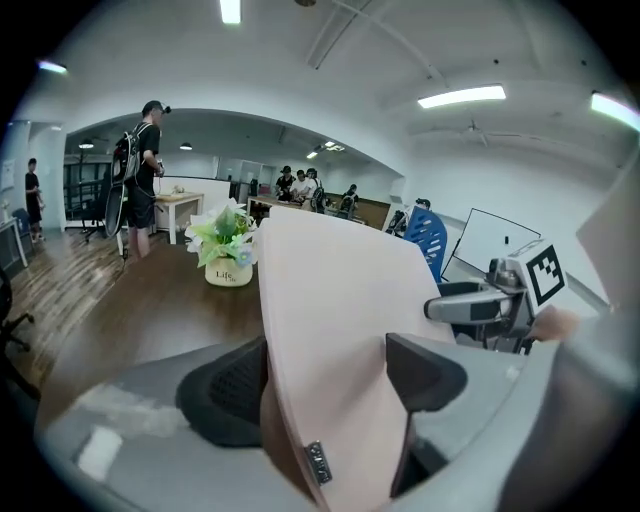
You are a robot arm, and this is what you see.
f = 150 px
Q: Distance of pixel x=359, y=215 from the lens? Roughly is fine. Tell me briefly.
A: 4.6 m or so.
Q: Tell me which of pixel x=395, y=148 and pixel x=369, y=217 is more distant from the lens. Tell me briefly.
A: The farther one is pixel x=369, y=217.
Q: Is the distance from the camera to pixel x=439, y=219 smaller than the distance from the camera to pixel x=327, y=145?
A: Yes
